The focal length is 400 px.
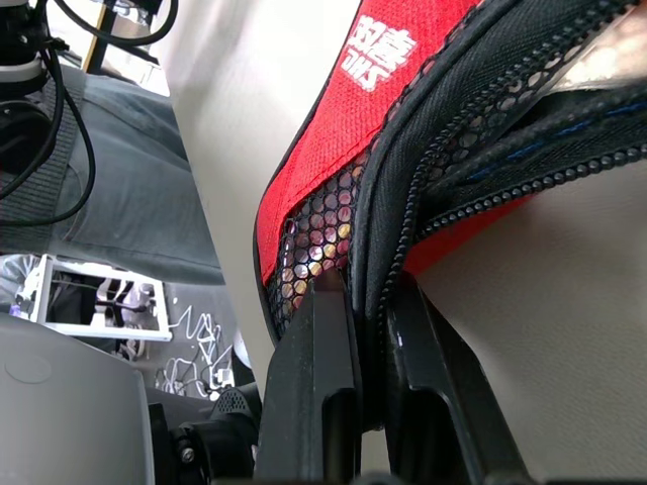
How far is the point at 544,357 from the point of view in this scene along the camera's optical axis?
0.302ft

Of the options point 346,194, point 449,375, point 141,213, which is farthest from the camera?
point 141,213

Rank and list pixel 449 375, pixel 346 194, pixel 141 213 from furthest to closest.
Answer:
pixel 141 213
pixel 346 194
pixel 449 375

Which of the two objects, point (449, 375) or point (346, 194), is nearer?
point (449, 375)

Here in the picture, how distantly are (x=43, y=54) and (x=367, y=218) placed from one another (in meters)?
0.359

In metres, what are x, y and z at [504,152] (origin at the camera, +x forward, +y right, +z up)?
(0.075, 0.035, 0.017)

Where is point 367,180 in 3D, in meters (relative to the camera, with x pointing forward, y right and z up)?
(0.078, 0.010, 0.012)

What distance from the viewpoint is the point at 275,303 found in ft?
0.360

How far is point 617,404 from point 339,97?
92 mm

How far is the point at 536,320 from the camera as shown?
0.094 meters

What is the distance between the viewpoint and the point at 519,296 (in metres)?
0.097

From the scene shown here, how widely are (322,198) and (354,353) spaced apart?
0.045m

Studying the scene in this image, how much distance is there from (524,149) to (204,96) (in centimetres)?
25.2

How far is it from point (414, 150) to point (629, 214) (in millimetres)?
49

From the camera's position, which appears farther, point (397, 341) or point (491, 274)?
point (491, 274)

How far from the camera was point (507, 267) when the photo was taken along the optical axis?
10.0 centimetres

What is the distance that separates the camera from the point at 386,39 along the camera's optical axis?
94 mm

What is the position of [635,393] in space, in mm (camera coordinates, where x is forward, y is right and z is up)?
(79, 64, -31)

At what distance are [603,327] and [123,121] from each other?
603mm

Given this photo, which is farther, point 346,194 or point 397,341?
point 346,194

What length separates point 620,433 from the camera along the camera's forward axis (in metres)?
0.080

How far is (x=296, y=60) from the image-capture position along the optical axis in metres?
0.200

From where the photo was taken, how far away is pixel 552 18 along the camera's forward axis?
64mm
